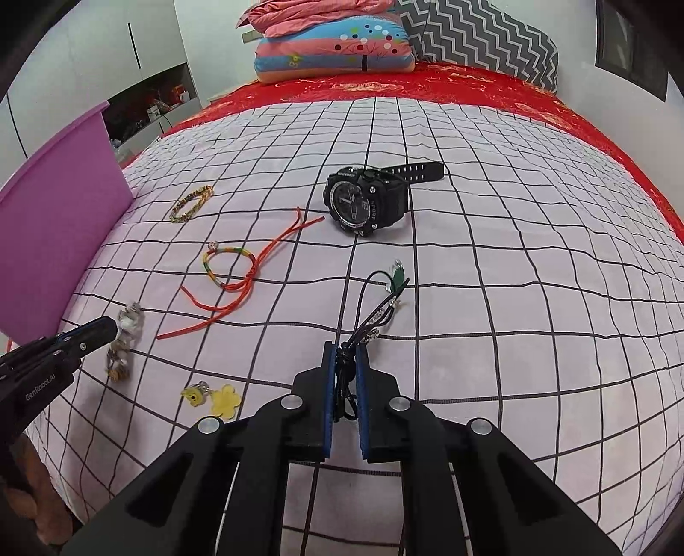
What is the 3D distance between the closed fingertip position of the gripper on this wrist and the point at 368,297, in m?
0.05

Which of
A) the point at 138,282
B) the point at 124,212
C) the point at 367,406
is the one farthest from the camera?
the point at 124,212

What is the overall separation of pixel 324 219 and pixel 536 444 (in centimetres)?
22.9

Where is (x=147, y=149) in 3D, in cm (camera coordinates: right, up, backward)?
(-56.6, 40.9, -51.5)

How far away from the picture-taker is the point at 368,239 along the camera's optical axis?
7.95 inches

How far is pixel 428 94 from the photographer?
51.2cm

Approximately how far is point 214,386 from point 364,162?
262mm

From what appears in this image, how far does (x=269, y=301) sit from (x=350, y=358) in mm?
80

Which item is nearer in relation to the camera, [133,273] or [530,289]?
[530,289]

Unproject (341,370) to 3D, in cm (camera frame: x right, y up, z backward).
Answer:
(-0.1, -3.6, -11.7)

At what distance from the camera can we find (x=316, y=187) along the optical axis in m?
0.24

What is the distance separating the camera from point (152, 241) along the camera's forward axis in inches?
9.00

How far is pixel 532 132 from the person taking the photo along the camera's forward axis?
0.36 m

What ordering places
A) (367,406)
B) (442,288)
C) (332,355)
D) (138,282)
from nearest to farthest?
(367,406), (332,355), (442,288), (138,282)

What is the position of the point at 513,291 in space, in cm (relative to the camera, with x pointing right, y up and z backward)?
(11.8, 0.0, -15.6)

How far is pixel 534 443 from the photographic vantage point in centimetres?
9.9

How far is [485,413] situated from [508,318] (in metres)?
0.06

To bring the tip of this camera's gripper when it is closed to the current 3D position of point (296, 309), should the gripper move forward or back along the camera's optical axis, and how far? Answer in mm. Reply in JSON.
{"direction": "forward", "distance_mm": 38}

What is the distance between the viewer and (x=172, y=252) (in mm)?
215

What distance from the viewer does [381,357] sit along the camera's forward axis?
143mm

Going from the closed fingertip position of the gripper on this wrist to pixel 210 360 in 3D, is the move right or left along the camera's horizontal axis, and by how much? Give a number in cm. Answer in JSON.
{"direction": "left", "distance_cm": 8.6}

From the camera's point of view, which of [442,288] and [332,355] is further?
[442,288]

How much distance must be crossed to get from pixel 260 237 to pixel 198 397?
0.14 metres

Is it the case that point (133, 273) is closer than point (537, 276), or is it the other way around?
point (537, 276)

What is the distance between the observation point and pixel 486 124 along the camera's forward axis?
14.39 inches

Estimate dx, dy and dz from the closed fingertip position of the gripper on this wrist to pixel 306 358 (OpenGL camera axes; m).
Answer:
(-0.022, -0.001, -0.015)

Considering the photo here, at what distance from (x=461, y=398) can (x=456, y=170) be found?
24.6 cm
